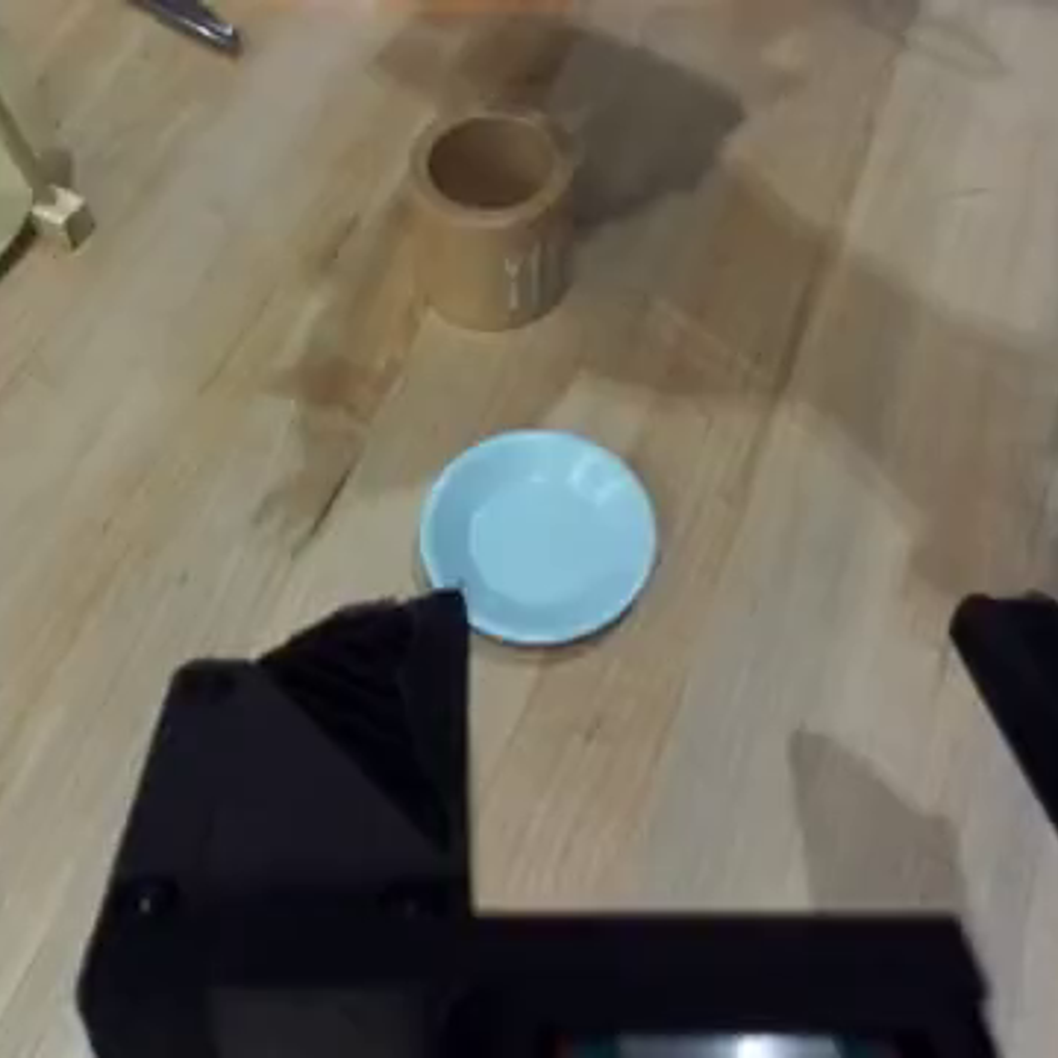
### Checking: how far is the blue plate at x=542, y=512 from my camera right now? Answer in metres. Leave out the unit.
0.368

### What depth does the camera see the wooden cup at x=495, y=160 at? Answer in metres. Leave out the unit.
0.391

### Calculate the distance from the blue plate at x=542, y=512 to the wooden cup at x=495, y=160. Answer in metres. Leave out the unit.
0.132

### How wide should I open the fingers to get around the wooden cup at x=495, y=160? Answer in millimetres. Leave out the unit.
55

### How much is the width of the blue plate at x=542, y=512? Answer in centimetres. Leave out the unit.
7.7

